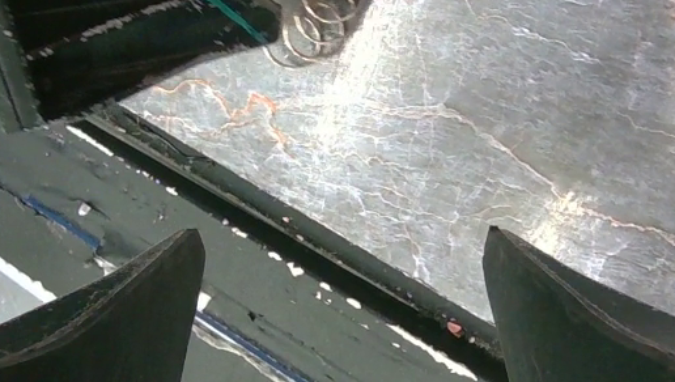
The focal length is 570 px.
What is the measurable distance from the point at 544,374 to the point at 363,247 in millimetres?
147

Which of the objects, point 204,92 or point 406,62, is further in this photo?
point 204,92

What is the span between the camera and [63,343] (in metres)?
0.08

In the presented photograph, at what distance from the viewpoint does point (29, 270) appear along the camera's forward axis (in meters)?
0.35

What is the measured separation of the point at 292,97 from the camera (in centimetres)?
23.8

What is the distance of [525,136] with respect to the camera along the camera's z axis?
204mm

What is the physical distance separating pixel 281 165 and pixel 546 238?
11.5 cm

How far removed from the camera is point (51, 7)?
139 mm

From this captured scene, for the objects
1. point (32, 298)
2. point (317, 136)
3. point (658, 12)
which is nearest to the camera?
point (658, 12)

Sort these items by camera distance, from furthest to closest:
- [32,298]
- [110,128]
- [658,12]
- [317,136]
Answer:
1. [32,298]
2. [110,128]
3. [317,136]
4. [658,12]

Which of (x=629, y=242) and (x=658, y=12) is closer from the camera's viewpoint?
(x=658, y=12)

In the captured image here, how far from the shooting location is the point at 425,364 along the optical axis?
256mm

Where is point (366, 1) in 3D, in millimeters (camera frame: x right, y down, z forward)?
(11, -71, 211)

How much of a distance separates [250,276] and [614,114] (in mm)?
179

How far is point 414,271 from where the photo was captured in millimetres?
243

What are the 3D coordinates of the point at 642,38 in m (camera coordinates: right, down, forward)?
(0.099, -0.049, 0.178)

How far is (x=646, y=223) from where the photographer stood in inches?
7.77

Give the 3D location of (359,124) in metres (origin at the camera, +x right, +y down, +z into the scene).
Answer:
(0.009, -0.027, 0.230)

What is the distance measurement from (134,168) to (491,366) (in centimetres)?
19.7

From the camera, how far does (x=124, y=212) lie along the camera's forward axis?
0.30 metres

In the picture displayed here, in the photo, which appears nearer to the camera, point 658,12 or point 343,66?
point 658,12

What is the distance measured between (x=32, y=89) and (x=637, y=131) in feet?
0.60

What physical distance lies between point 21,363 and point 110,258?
25.8 centimetres
